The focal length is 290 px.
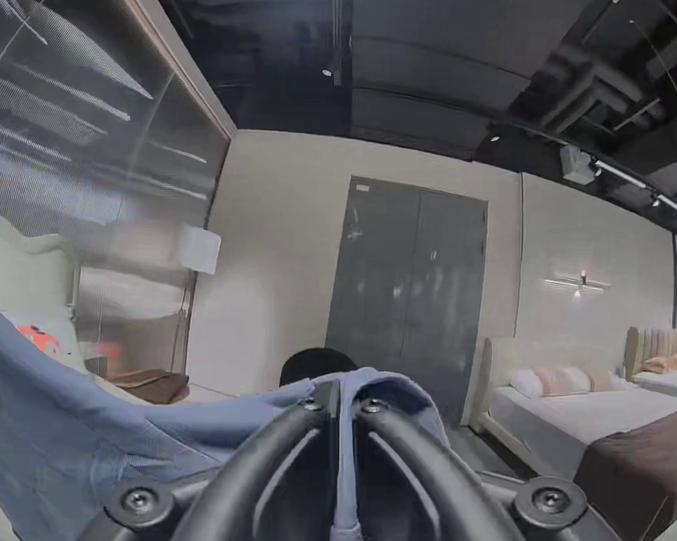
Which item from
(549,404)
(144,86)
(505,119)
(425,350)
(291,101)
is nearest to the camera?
(144,86)

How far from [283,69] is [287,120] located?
32.16 inches

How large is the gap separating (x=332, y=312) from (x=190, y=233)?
4.519 ft

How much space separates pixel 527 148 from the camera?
8.906 feet

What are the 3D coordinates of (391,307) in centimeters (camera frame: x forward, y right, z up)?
(257.2, 47.9, -34.2)

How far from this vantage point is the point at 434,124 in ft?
7.42

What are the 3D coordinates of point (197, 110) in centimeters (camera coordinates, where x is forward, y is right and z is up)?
(206.8, -125.8, 138.2)

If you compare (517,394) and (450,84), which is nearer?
(450,84)

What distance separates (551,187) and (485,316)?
176.2cm

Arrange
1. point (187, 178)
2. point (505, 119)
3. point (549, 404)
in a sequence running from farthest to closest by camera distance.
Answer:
point (187, 178)
point (505, 119)
point (549, 404)

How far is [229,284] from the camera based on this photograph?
101.06 inches

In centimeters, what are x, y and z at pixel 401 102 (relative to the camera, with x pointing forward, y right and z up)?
(207.3, 50.8, 139.1)

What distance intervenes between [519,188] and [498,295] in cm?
123.4

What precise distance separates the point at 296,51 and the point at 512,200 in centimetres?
290.7

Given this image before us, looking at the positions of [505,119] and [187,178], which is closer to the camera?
[505,119]

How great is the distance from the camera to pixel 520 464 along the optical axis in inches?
57.27

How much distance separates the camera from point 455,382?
8.170ft

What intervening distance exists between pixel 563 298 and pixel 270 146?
3.56 m

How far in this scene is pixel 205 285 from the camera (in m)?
2.56

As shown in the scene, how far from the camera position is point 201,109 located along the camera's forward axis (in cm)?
212.4

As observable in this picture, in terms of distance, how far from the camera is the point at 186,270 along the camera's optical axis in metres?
2.42

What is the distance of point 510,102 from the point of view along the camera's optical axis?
1.69 m

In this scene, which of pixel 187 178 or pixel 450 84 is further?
pixel 187 178
